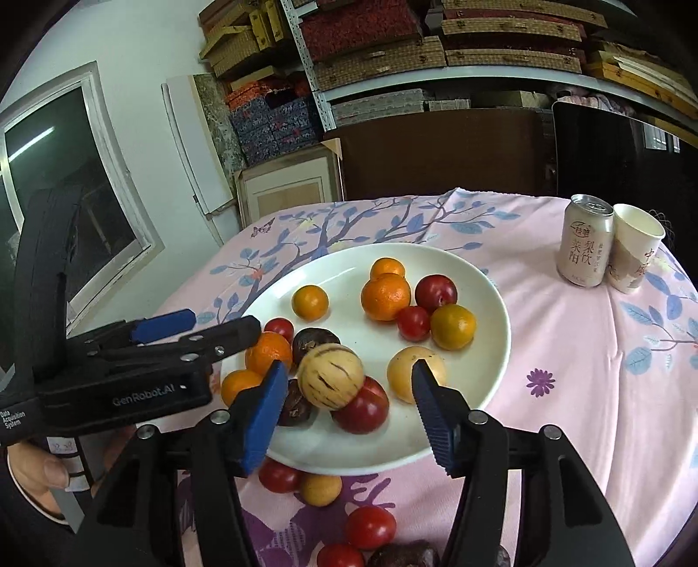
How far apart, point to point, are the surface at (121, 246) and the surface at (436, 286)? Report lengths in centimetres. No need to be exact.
139 centimetres
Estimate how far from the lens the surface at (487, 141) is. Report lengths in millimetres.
753 millimetres
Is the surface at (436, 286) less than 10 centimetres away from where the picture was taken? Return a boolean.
false
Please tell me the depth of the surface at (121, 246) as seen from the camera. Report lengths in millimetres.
925 millimetres
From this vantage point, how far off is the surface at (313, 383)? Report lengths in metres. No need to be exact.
0.14 metres
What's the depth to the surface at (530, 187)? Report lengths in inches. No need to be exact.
30 inches
